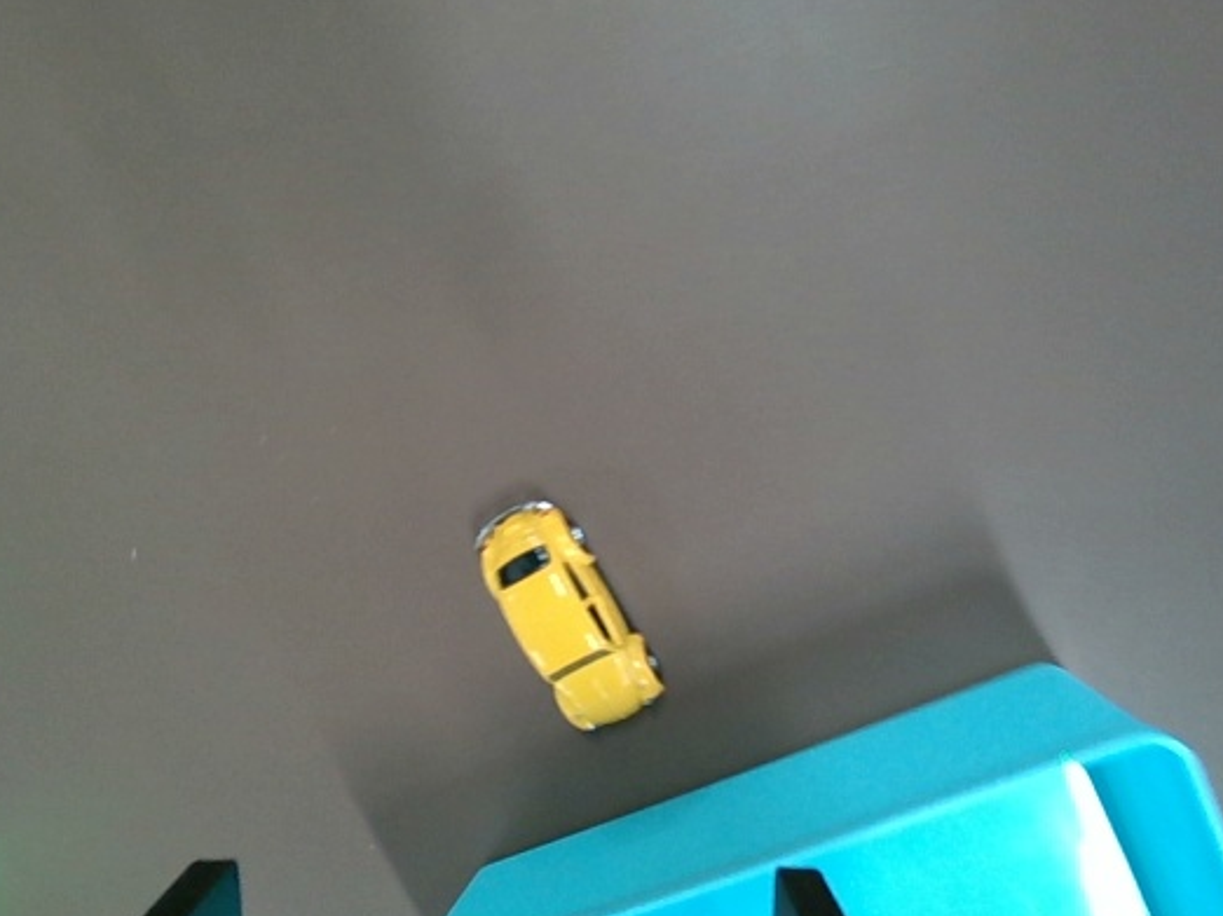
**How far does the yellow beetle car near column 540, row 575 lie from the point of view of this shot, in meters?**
0.390 m.

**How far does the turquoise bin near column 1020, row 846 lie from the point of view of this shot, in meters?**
0.414 m.

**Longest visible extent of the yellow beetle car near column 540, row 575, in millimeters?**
107 mm.

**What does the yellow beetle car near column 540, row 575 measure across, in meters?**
0.045 m.

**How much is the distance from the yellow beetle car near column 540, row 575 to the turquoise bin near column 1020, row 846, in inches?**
10.0 in.

